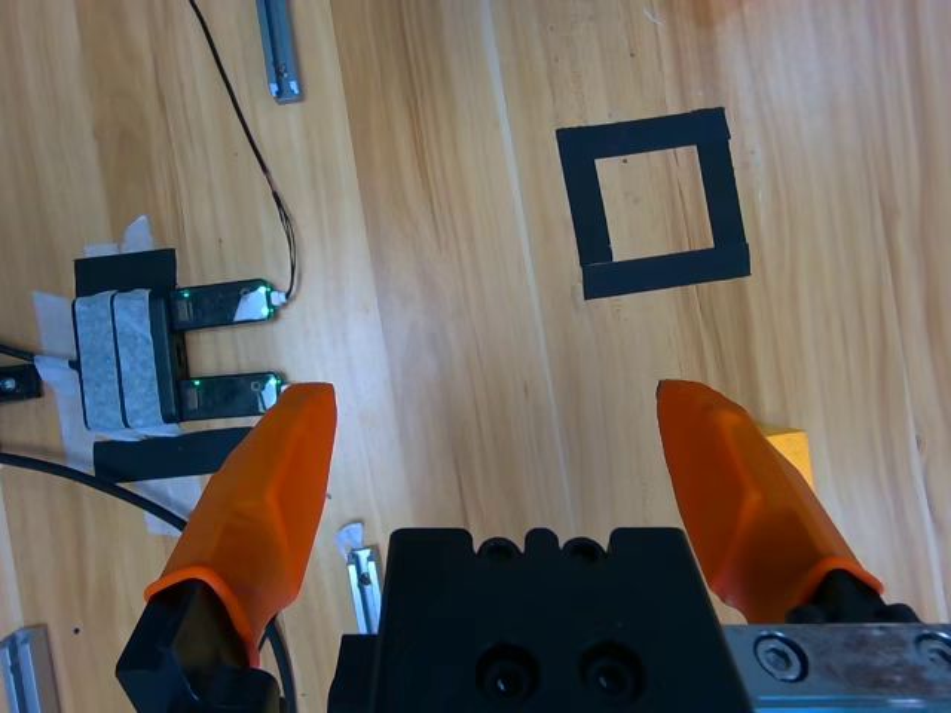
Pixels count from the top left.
The width across the square works out to 4.1in.
The camera depth at the square is 13.5in.
